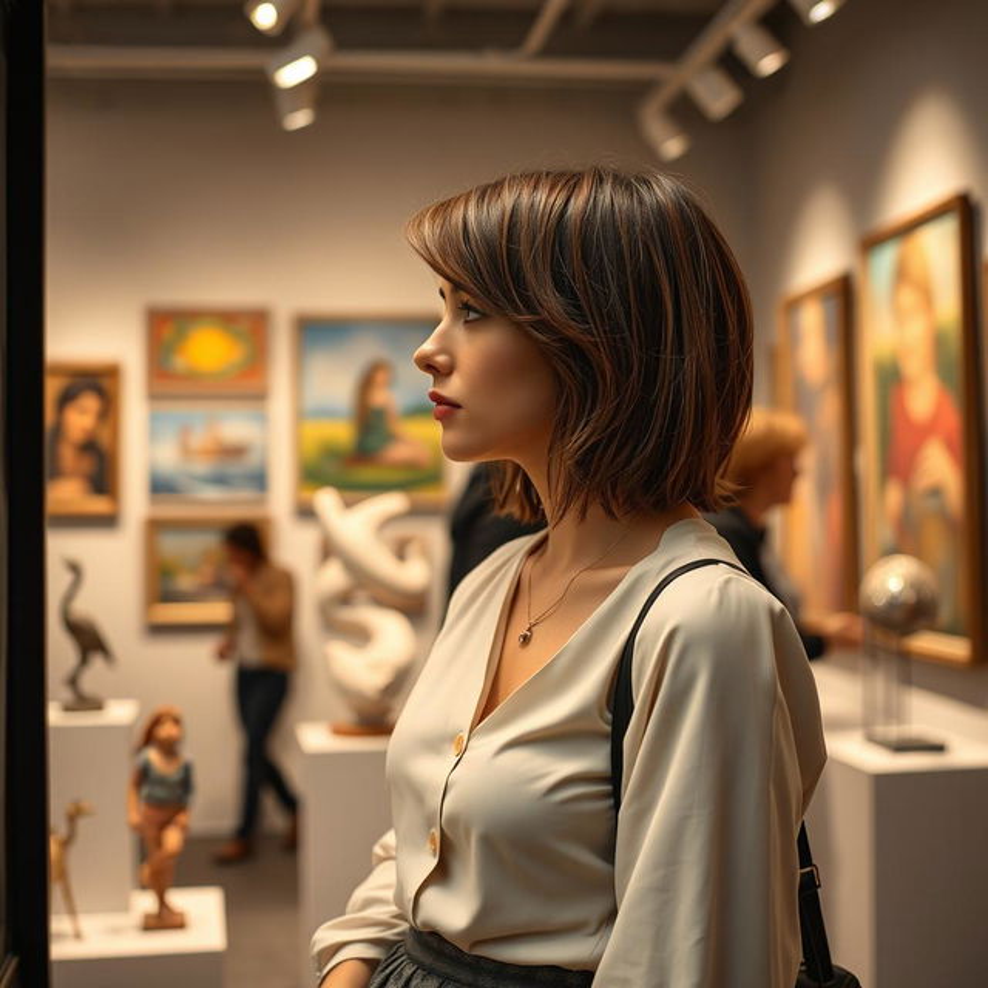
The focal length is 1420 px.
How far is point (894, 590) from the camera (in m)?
4.520
